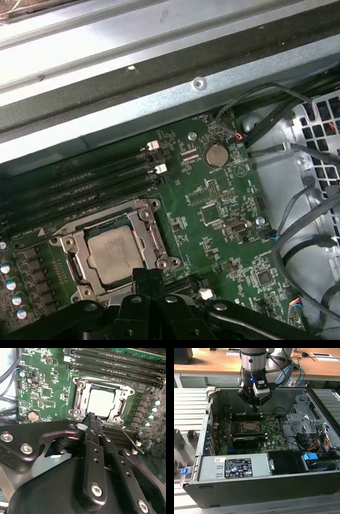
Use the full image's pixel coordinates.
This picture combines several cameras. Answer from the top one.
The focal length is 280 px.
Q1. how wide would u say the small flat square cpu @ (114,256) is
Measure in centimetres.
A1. approx. 4.4 cm

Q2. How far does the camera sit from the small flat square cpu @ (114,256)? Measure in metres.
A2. approx. 0.240 m

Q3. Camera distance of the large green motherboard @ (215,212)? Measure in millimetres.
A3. approx. 256 mm

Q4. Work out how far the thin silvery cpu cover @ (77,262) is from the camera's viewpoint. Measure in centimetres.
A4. approx. 24.0 cm

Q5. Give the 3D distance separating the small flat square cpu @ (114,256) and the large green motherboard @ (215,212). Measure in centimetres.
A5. approx. 9.9 cm

